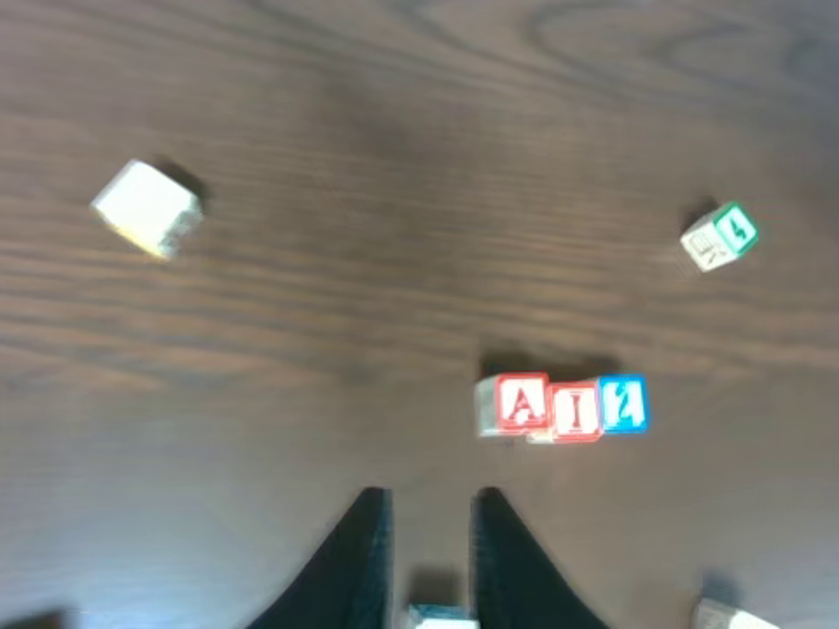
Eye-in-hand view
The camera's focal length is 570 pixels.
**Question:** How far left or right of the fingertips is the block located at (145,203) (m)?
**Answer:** Roughly 0.133 m left.

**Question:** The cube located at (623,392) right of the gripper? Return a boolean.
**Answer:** True

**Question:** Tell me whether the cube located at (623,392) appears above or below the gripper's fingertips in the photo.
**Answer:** The cube located at (623,392) appears above the gripper's fingertips in the photo.

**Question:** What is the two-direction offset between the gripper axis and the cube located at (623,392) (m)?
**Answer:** Move the gripper 0.109 m right and 0.105 m down.

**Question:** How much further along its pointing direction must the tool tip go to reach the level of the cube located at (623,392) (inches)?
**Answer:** 7.7 in from the fingertips.

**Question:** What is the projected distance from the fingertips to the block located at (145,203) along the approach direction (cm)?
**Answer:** 19.3 cm ahead.

